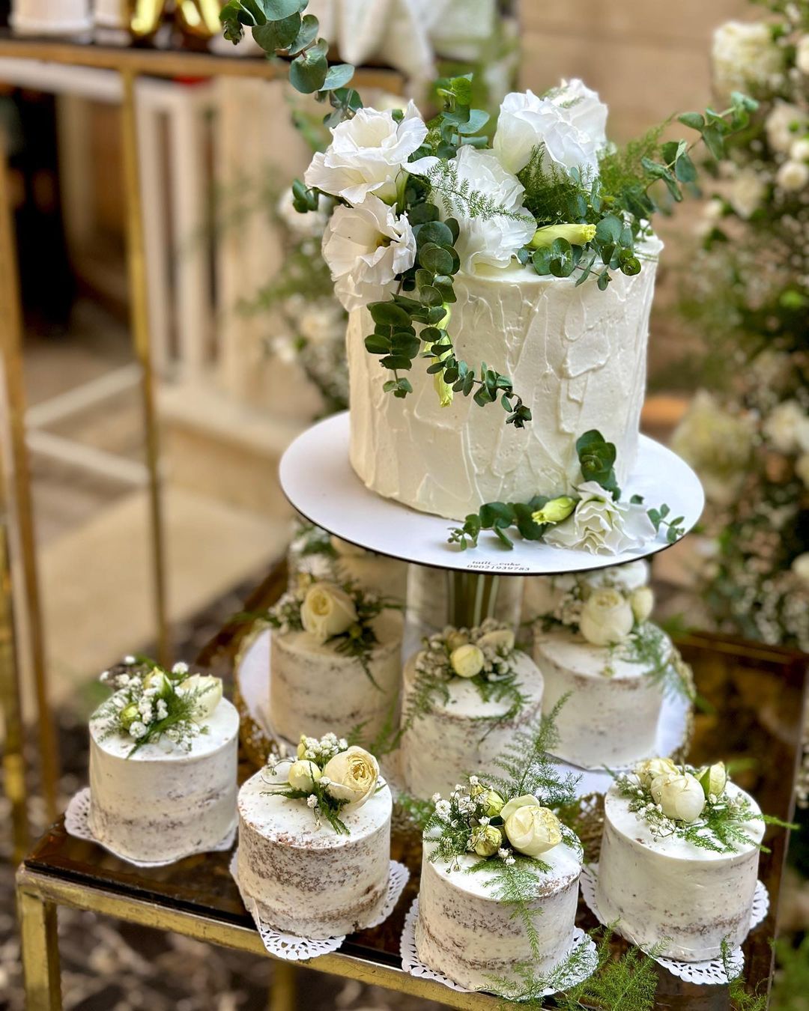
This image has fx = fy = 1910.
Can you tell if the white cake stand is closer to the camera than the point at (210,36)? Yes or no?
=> yes
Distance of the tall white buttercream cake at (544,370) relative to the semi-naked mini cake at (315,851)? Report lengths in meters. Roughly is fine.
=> 0.3 metres
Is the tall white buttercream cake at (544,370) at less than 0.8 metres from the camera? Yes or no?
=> no
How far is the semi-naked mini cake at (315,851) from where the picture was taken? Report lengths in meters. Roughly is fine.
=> 1.2 metres
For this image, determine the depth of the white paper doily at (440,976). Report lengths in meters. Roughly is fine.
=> 1.2 metres
